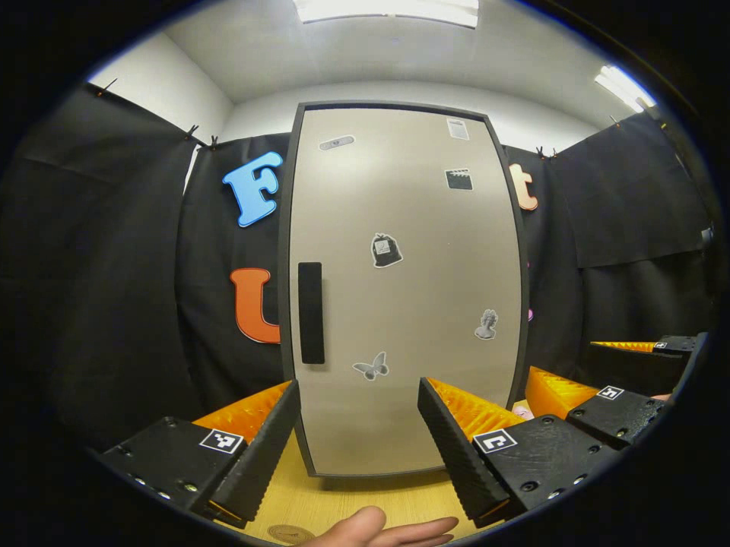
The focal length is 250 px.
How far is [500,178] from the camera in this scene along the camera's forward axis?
1.124 feet

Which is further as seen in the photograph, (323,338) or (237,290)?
(237,290)

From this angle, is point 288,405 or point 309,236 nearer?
point 288,405

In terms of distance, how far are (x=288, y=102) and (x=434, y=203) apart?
162.9cm

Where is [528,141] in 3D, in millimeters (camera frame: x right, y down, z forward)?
(946, -871, 966)

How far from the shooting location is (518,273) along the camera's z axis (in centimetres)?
33.0

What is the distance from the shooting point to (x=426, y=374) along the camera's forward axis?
0.315 m

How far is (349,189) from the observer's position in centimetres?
33.2

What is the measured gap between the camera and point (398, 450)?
304 millimetres

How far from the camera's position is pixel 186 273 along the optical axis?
750 mm

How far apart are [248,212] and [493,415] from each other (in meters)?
0.990

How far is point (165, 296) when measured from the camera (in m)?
0.671

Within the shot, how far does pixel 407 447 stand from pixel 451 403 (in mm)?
321

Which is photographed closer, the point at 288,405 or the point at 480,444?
the point at 480,444

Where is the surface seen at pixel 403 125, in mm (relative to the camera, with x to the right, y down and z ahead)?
(66, -292, 347)

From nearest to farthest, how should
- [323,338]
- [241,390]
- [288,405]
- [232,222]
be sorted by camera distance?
[288,405] < [323,338] < [241,390] < [232,222]

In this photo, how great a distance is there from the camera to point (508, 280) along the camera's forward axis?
1.080ft

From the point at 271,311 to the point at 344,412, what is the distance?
54.3cm

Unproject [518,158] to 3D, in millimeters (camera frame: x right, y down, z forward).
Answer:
(775, -666, 922)

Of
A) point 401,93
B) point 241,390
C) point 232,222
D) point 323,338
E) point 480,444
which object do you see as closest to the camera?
point 480,444

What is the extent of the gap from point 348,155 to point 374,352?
334 millimetres

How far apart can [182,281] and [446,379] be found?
0.936 m

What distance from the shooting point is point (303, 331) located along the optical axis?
29.5 centimetres
